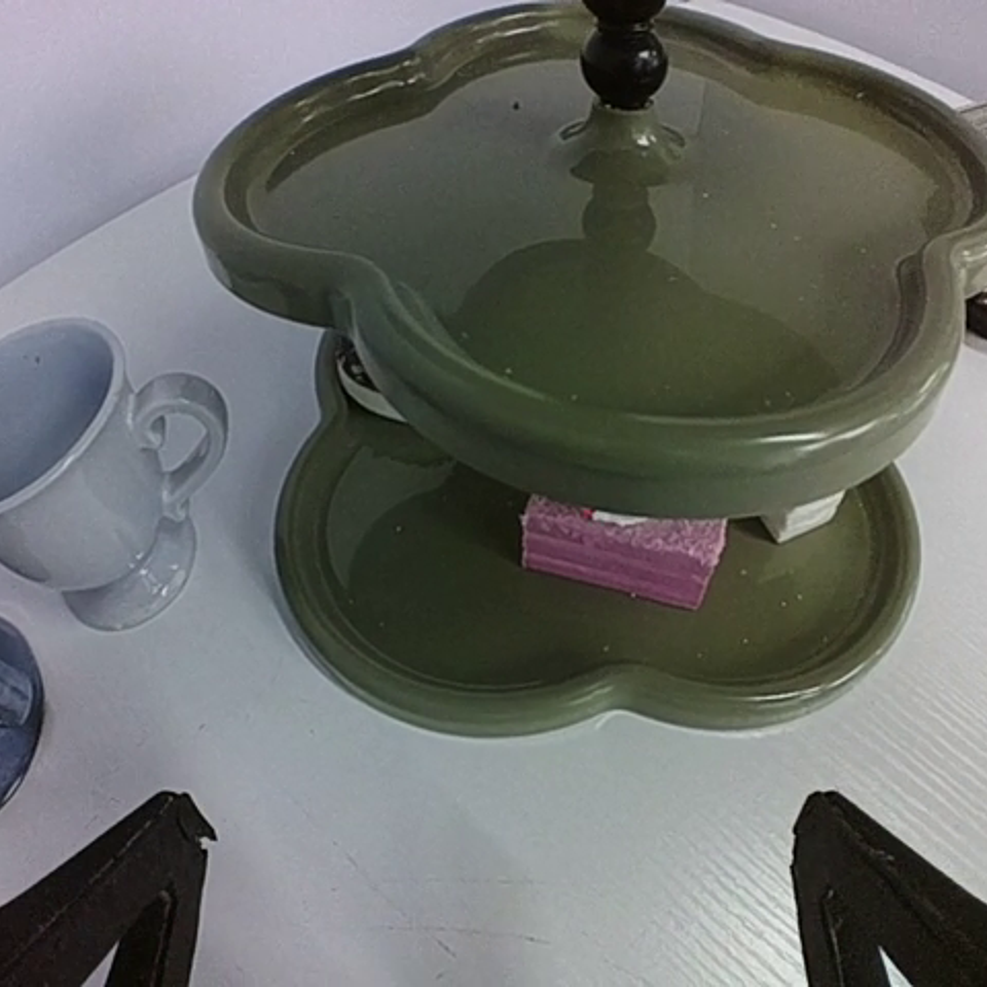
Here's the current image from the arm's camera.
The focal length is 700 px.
Q: lateral delta fingertips to the white cup
[inches] A rough figure will do. Use a full sentence.
A: To be in line with the white cup, the fingertips should slide 7 inches to the left.
Q: find the forward offset of the tray at <414, 605> from the fingertips along the gripper's pointing direction
[inches] A rough figure will do. Use a full sentence.
A: Along where the gripper points, the separation between its tips and the tray at <414, 605> is 6 inches.
Q: How deep is the white cup relative to the fingertips, in the gripper's pointing direction? [inches] A rough figure will do. Use a full sentence.
A: Along the tool axis, the white cup sits beyond the tool tip by 6 inches.
Q: Horizontal alignment with the tray at <414, 605> requires moving which way, left or right? Use a full sentence.
A: To center on the tray at <414, 605>, the arm must translate left.
Q: After a 2 inches push forward along its pointing axis, is the end effector still shy of the pink layered cake? True or false?
A: True.
Q: left or right of the jaws: the pink layered cake
Use a full sentence.
A: To grasp the pink layered cake, the jaws have to slide right.
